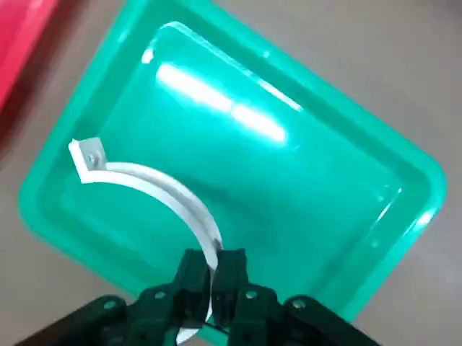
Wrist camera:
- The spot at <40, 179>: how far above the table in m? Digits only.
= 0.025
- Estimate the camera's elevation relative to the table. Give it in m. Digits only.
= 0.272
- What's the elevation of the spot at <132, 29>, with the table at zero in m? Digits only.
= 0.019
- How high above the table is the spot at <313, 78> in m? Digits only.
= 0.022
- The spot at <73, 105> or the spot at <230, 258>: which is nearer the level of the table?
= spot at <73, 105>
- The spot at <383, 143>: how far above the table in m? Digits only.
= 0.022
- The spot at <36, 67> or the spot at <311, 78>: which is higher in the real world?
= spot at <311, 78>
